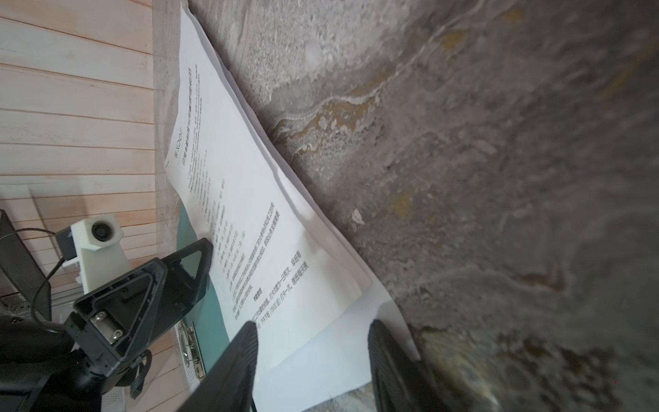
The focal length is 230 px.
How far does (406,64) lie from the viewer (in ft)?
0.24

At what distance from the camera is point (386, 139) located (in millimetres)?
82

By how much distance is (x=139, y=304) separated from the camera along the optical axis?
0.695 ft

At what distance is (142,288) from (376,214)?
0.23 meters

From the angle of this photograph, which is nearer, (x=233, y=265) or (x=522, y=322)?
(x=522, y=322)

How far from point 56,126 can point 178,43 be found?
1.232 ft

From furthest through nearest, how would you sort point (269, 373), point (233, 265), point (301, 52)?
point (233, 265) → point (269, 373) → point (301, 52)

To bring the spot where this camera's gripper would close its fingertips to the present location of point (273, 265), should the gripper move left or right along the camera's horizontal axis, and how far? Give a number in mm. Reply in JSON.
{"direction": "left", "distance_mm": 26}

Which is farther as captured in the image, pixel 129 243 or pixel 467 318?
pixel 129 243

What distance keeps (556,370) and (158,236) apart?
786 millimetres

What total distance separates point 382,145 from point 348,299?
65mm

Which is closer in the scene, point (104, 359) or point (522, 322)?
point (522, 322)

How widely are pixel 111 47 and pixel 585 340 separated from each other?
0.60 meters

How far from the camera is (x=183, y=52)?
245 millimetres

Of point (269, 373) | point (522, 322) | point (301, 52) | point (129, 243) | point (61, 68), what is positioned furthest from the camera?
point (129, 243)

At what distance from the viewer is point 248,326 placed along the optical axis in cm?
8.8

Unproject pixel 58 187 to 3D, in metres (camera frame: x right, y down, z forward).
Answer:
(-0.579, -0.031, 0.523)

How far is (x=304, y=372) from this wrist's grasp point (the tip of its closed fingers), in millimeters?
70

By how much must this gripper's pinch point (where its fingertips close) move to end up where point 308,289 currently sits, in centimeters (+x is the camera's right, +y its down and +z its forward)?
(-0.2, -0.6, 3.2)

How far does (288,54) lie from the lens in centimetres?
11.8

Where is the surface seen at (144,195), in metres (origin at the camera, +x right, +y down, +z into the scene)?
(-0.472, -0.017, 0.644)

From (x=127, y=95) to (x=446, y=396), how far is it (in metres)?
0.62

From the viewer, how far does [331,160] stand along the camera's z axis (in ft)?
0.34

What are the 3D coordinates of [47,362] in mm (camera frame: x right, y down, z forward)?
(-252, 142, 217)

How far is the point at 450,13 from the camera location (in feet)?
0.21

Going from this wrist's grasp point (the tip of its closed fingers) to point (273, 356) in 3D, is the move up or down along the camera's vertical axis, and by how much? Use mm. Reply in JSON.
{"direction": "down", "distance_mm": 58}

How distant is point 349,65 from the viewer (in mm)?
90
